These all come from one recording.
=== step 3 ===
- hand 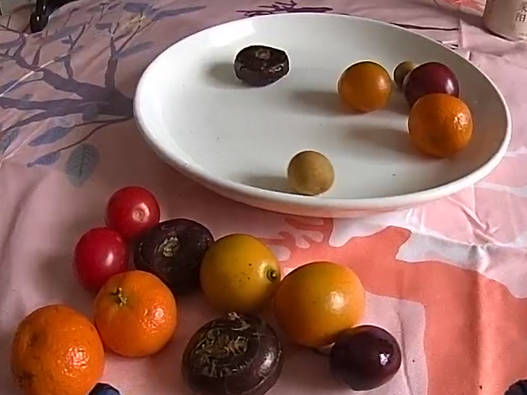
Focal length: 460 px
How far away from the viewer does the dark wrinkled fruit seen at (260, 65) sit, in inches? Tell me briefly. About 12.6 inches from the camera.
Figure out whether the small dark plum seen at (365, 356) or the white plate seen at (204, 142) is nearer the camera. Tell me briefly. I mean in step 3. the small dark plum
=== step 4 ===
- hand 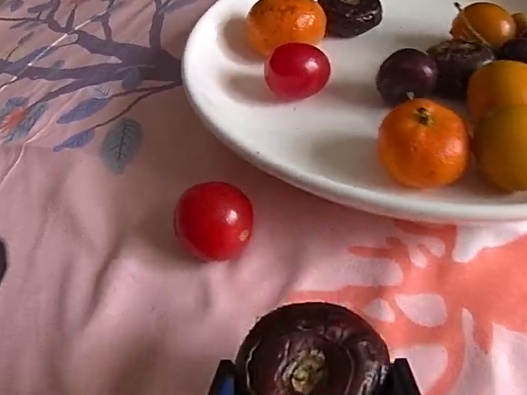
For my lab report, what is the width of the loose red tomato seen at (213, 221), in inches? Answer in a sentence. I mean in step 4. That'd be about 1.2 inches.
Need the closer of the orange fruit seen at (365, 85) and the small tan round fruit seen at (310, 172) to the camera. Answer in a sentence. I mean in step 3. That's the small tan round fruit.
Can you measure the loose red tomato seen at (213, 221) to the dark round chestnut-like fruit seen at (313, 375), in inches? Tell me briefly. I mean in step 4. Around 3.3 inches.
